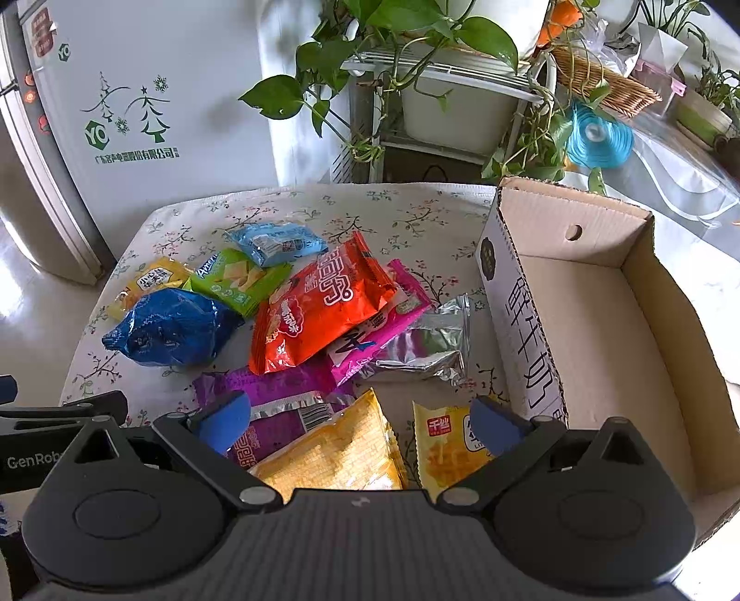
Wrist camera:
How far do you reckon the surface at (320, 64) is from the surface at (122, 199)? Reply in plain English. The surface at (122, 199) lies at a distance from the surface at (320, 64) of about 43.4 centimetres.
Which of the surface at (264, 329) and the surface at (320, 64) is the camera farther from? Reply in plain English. Of the pair the surface at (264, 329) and the surface at (320, 64), the one farther out is the surface at (320, 64).
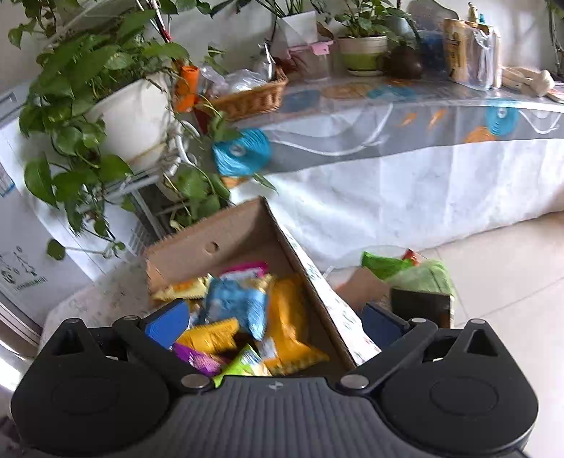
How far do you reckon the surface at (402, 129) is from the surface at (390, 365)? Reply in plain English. The surface at (390, 365) lies at a distance from the surface at (402, 129) of about 47.5 centimetres.
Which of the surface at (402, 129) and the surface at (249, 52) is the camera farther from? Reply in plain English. Of the pair the surface at (402, 129) and the surface at (249, 52), the one farther out is the surface at (249, 52).
